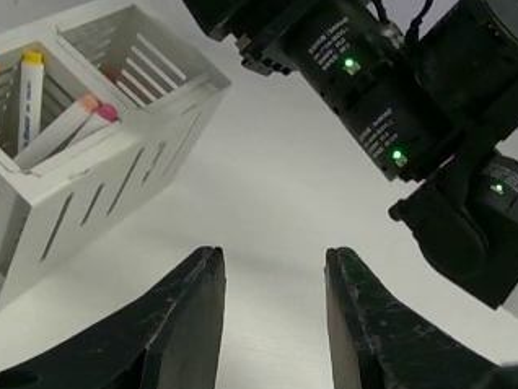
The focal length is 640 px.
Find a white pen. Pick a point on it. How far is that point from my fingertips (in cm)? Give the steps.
Where the fingertips would meet: pixel (272, 257), depth ≈ 14.9 cm
White pen: pixel (30, 80), depth ≈ 39.9 cm
Forward = object depth − fingertip depth = 39.9 − 14.9 = 25.0 cm
Right of the fingertips ≈ -16.3 cm
Down from the fingertips ≈ -8.4 cm
Total distance = √(forward² + right² + down²) = √(25.0² + (-16.3)² + (-8.4)²) = 31.0 cm
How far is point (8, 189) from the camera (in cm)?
33.8
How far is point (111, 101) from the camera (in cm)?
40.2
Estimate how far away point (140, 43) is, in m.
0.48
